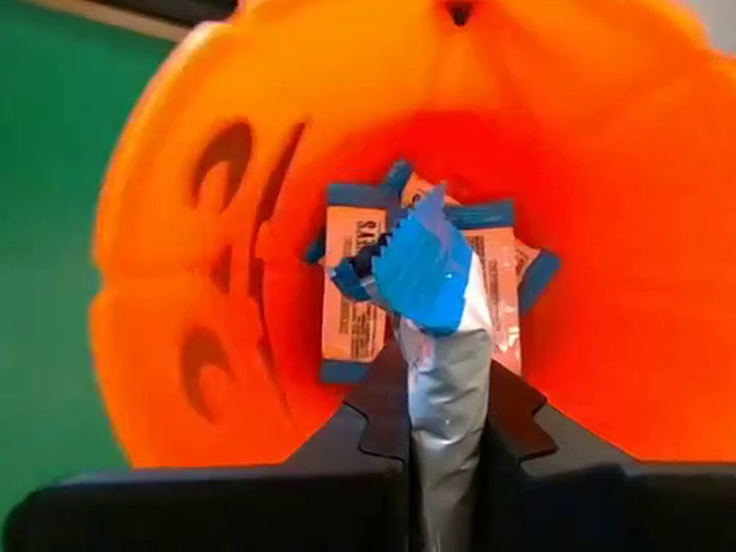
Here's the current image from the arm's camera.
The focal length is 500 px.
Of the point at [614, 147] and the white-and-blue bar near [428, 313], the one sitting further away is the point at [614, 147].
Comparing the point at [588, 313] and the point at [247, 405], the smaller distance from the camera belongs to the point at [247, 405].
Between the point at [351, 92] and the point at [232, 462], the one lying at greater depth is the point at [351, 92].
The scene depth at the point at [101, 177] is 254 mm.
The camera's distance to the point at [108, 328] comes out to 119 mm.
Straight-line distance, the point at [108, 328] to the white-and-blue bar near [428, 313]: 88 mm.
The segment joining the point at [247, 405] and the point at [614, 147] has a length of 151 mm.
